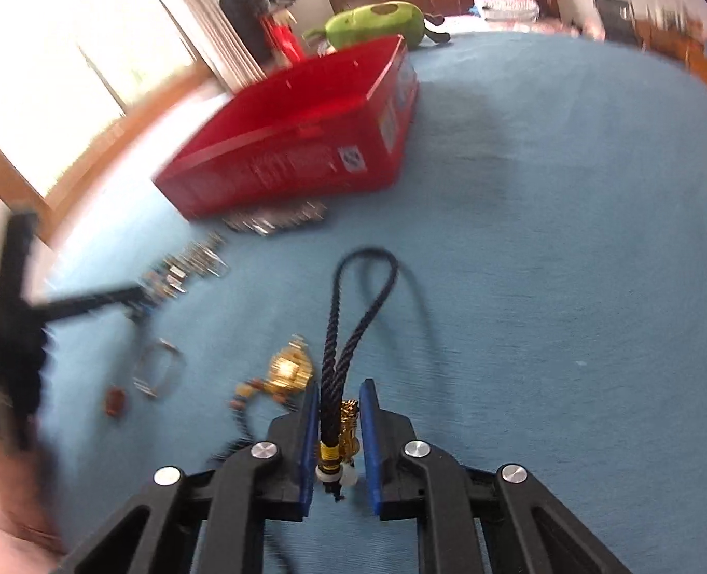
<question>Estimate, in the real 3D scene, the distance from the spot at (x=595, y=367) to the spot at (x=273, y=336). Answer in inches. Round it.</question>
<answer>7 in</answer>
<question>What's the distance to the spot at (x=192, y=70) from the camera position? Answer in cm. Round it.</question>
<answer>149 cm</answer>
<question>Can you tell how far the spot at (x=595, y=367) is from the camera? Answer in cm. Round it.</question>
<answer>11 cm</answer>
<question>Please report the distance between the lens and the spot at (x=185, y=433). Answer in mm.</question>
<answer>164 mm</answer>
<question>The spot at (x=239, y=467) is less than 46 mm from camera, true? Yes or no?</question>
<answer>No</answer>
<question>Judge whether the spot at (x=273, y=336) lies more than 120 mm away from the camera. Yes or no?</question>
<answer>Yes</answer>
